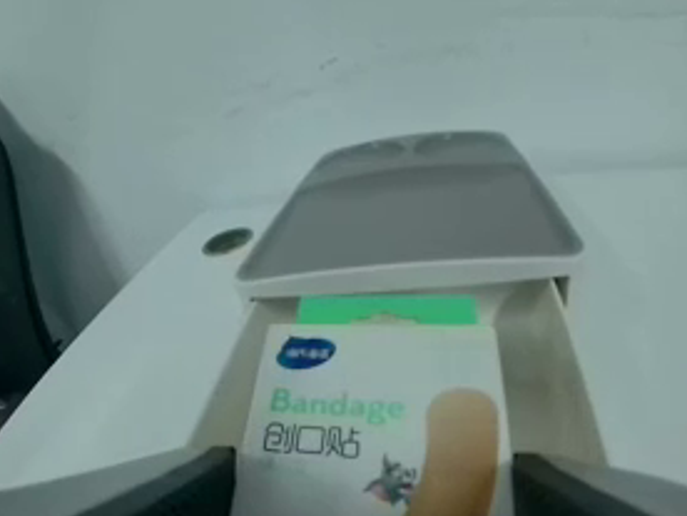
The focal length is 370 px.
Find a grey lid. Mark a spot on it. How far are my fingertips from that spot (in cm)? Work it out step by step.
Where the fingertips would meet: at (350, 440), depth ≈ 10.7 cm
Grey lid: at (439, 208), depth ≈ 25.3 cm
Forward = object depth - fingertip depth = 25.3 - 10.7 = 14.6 cm
Right of the fingertips ≈ 5.2 cm
Down from the fingertips ≈ -9.1 cm
Total distance = √(forward² + right² + down²) = √(14.6² + 5.2² + (-9.1)²) = 18.0 cm
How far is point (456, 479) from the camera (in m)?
0.082
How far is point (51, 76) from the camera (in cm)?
47.8
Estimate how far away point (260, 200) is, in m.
0.571
